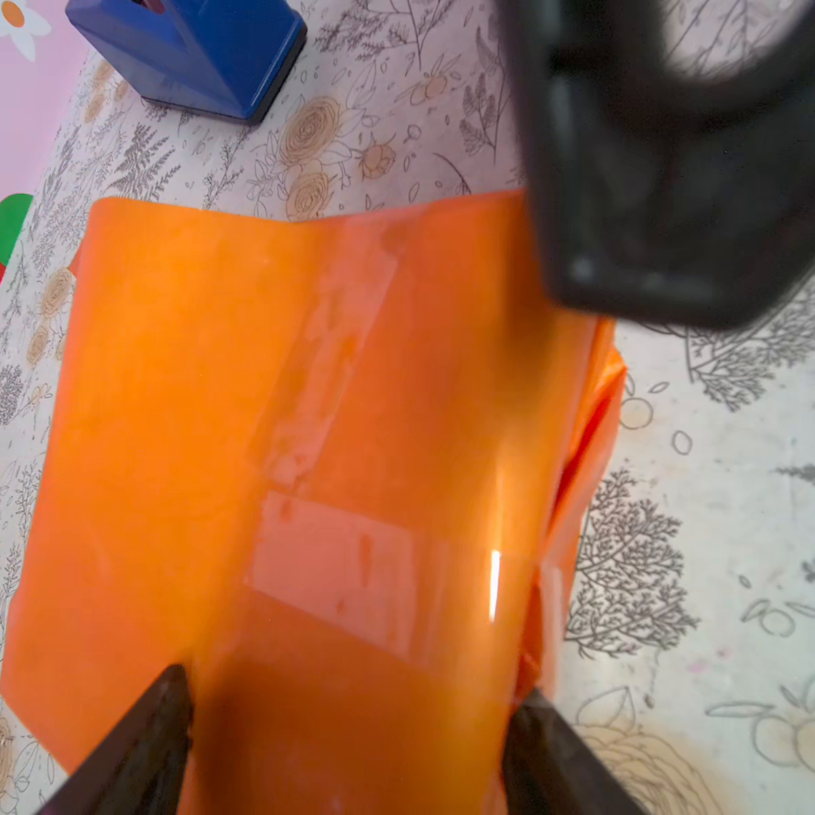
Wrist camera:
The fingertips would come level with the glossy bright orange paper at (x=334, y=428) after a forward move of 20 mm.
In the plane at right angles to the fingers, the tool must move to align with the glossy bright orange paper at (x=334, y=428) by 1 mm left and 46 mm up.
